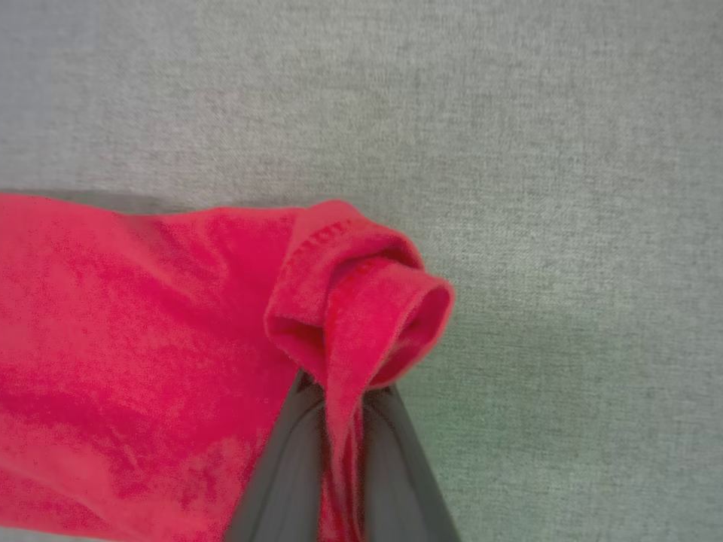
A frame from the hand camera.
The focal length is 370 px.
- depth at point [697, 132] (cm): 13.7
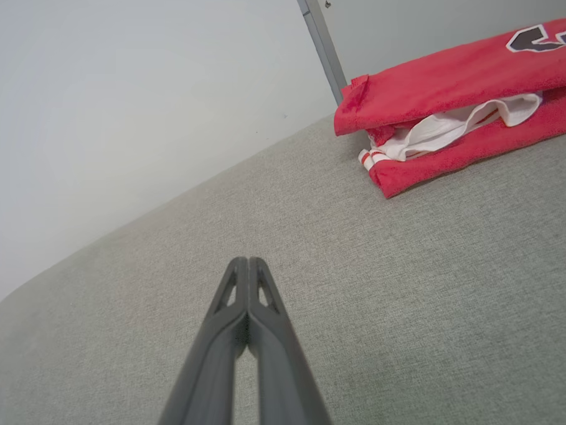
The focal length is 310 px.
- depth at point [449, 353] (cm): 16.4
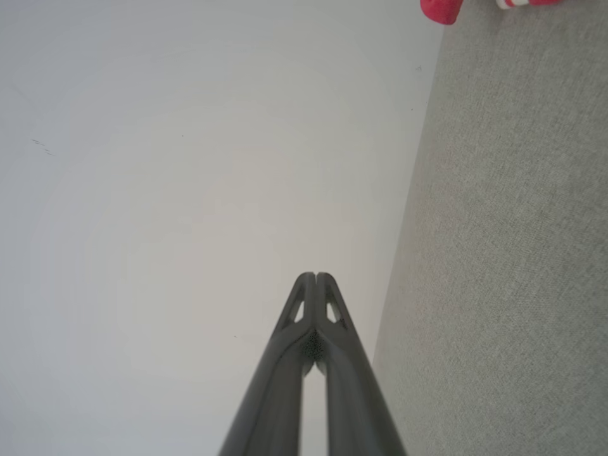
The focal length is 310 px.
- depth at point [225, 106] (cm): 56.3
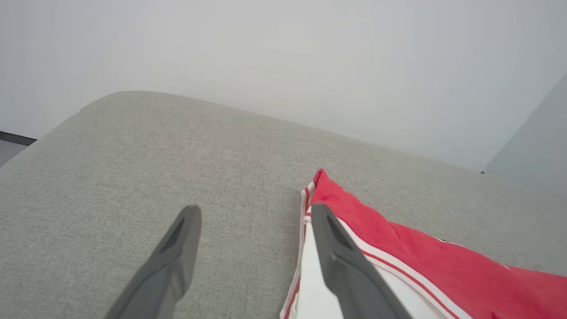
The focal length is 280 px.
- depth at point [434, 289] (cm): 22.1
